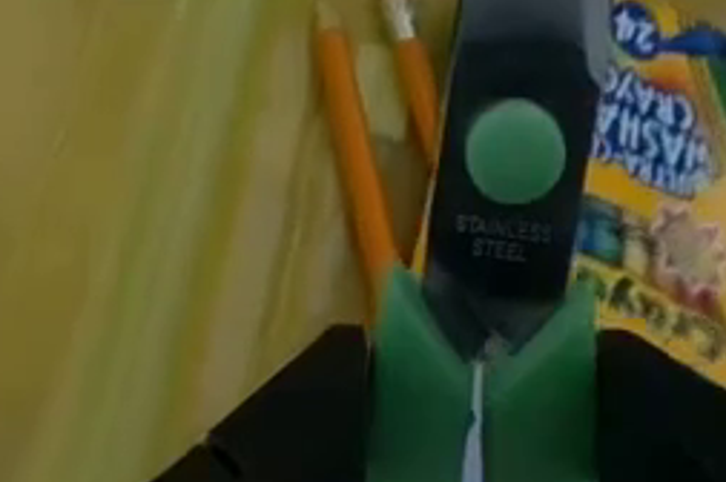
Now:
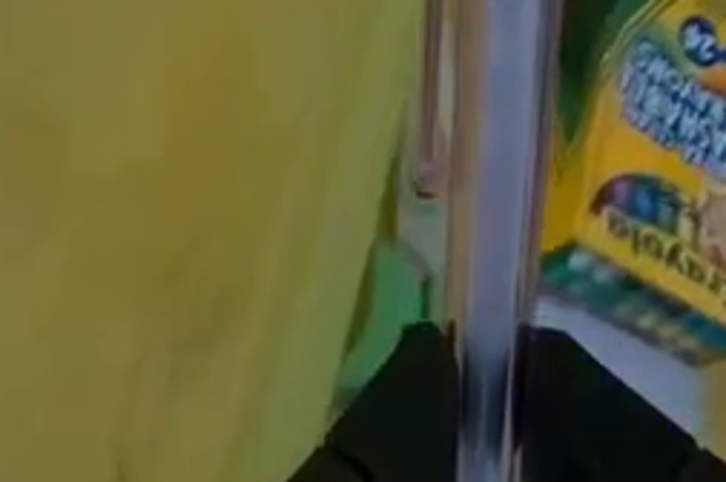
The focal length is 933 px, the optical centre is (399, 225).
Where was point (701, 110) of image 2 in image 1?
[644, 111]
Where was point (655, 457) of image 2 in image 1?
on the gripper
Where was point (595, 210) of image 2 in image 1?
hidden
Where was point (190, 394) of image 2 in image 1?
out of view
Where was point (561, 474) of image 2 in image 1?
on the gripper
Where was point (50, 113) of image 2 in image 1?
out of view
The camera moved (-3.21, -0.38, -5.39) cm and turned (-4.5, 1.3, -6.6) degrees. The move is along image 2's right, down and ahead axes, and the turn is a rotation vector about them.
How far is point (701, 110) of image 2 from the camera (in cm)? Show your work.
Match in image 1: (644, 111)
Lens distortion: small
With the camera's turn undone = (644, 111) rotated by (4.5, -1.3, 6.6) degrees = (640, 65)
Shift in x = 640 - 701 = -61 px
Pixels from centre = 640 - 399 = 241 px
Depth = (focal length * move right - pixels from centre * move ahead) / shift = (933 * (-3.21) - 241 * (-5.39)) / (-61) = (-2994.93 - (-1298.99)) / (-61) = -1695.94 / (-61) = 27.8 cm
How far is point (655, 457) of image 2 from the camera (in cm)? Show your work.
Match in image 1: it moves with the camera, so can't triangulate
Estimated depth ~ 7.4 cm
